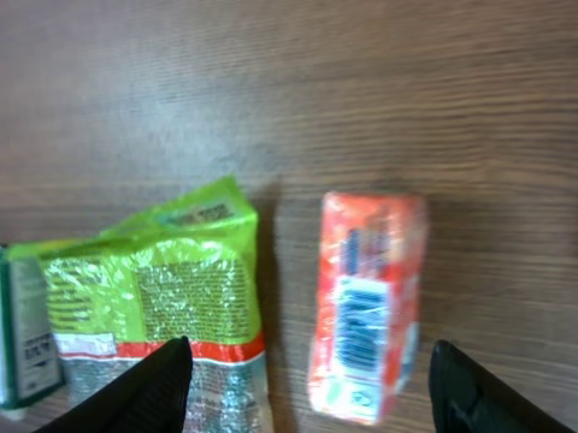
**Question:** If the hand keeps moving straight where it points, how far until the fingertips are level with the pink-orange packet located at (376, 224)?
a. 34 mm
b. 18 mm
**Answer:** a

**Question:** Where is the pink-orange packet located at (376, 224) left-right relative to the gripper fingers, and how far? Roughly is fine.
**Answer:** Right 20 mm

